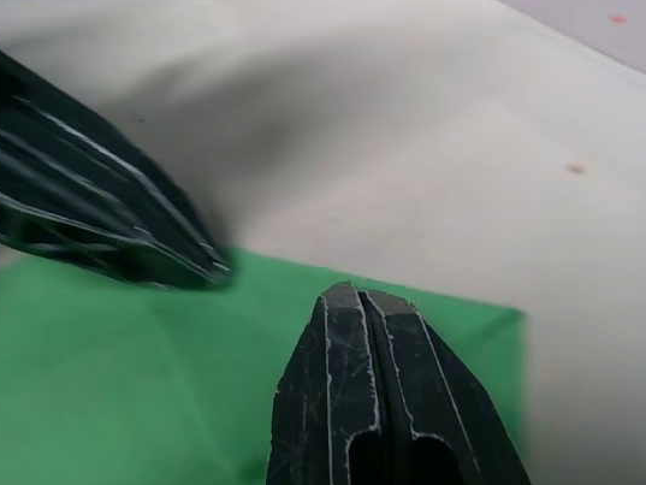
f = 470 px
What's the depth of the spot at (141, 461) in this frame? 90 mm from the camera.
checking depth order, the spot at (350, 105) or the spot at (65, 126) nearer the camera? That's the spot at (65, 126).
Nearer to camera: the spot at (141, 457), or the spot at (407, 184)? The spot at (141, 457) is closer to the camera.
what's the gap in depth from the spot at (70, 196) to the spot at (366, 172) By about 36 mm.
How much is the distance from the spot at (65, 126) to the spot at (350, 105)? Close to 82 mm.
